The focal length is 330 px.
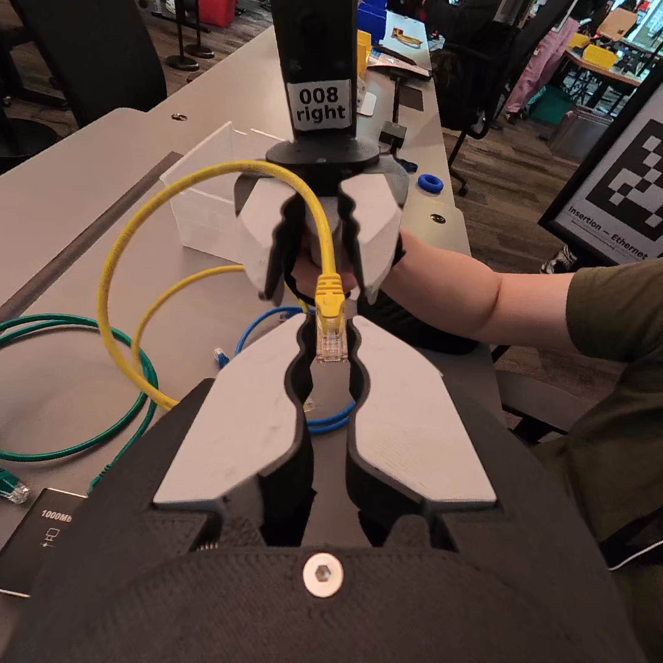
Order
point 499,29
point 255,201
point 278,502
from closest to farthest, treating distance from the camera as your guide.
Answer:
point 278,502 → point 255,201 → point 499,29

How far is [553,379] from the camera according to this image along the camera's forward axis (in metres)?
1.499

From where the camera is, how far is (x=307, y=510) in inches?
12.00

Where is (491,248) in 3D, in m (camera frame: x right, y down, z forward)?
(0.996, -0.512, 2.098)

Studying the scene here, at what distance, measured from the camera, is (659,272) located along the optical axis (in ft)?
1.097

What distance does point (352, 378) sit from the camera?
10.6 cm

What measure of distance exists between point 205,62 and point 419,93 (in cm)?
251.8

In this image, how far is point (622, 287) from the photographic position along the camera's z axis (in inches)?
13.67

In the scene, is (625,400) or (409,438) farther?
(625,400)

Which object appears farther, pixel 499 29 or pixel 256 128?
pixel 499 29

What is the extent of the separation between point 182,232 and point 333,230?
0.331 meters

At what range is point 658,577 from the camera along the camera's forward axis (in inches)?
11.14

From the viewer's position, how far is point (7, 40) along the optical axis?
6.423 ft

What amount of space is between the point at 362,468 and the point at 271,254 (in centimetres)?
10.4

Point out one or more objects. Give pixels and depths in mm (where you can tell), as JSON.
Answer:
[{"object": "green cord", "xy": [46, 458]}, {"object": "yellow ethernet cord", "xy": [330, 332]}, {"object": "grey table", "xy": [21, 224], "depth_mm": 447}, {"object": "blue cord", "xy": [332, 422]}, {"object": "black switch", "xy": [34, 543], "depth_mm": 229}, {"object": "clear bin", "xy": [202, 202]}]

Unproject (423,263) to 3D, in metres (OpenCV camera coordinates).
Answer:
(0.100, -0.074, 0.366)

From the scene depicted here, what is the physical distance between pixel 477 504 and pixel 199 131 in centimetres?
92.0

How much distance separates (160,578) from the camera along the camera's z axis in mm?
49
